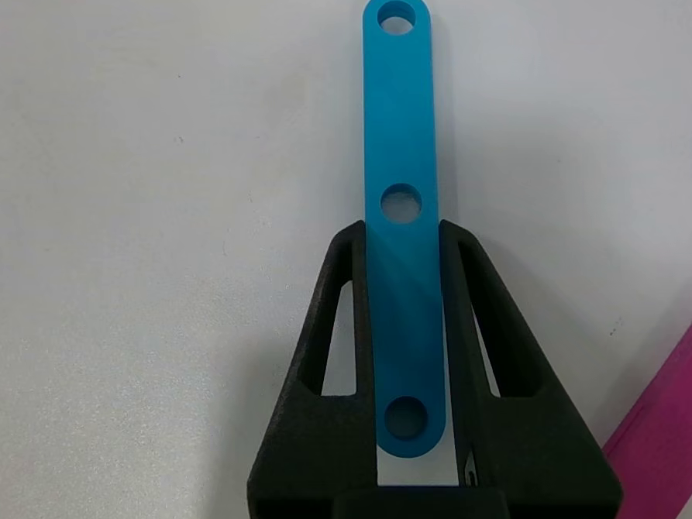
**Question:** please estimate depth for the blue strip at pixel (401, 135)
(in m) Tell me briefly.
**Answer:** In this image, the depth of the blue strip at pixel (401, 135) is roughly 0.114 meters.

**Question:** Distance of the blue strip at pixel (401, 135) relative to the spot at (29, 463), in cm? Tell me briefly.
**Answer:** distance from the spot at (29, 463) to the blue strip at pixel (401, 135) is roughly 10.8 centimeters

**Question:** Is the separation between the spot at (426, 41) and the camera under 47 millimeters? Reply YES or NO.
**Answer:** NO

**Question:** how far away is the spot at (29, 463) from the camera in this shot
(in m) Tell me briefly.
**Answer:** The spot at (29, 463) sits 0.109 meters from the camera.

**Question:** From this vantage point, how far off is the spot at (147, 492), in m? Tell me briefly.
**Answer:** From where the picture was taken, the spot at (147, 492) is about 0.107 meters away.

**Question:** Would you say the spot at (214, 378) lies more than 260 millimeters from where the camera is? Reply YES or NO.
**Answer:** NO

